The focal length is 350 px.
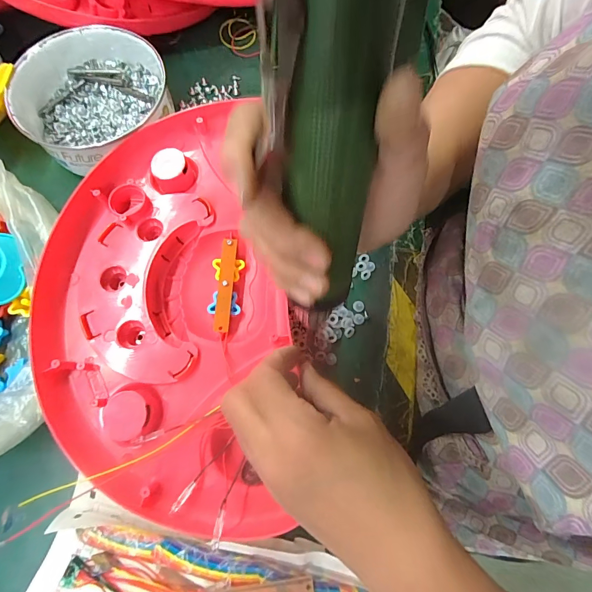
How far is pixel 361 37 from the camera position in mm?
116

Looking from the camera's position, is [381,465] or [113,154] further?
[113,154]

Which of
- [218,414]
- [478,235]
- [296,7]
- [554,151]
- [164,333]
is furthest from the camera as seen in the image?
[164,333]

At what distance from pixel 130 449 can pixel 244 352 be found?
0.344 feet

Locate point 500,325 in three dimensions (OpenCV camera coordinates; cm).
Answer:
(10.4, 1.4, 18.3)

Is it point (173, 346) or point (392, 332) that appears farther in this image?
point (392, 332)

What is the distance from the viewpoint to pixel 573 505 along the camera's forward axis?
15.8cm

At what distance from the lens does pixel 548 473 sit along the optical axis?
0.170 m

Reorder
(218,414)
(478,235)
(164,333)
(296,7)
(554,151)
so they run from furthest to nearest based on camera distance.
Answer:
(164,333), (218,414), (478,235), (554,151), (296,7)

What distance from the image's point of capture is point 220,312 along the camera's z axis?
0.284 m

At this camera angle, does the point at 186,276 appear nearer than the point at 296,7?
No

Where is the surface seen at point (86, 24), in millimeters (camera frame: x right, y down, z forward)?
(-205, -266, 323)

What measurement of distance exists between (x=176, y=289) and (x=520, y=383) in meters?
0.256

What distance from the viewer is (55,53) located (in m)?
0.327

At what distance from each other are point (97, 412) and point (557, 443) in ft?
0.929

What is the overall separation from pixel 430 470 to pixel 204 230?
28.3cm

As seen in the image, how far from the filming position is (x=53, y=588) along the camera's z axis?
0.793ft

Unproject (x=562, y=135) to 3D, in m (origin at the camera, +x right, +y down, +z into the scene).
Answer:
(0.120, -0.073, 0.159)

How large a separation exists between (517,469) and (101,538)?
27.5 centimetres

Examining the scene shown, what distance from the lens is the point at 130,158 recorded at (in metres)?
0.310

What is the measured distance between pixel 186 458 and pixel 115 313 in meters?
0.124

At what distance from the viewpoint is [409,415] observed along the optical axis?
296 millimetres

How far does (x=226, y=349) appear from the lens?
0.894 ft
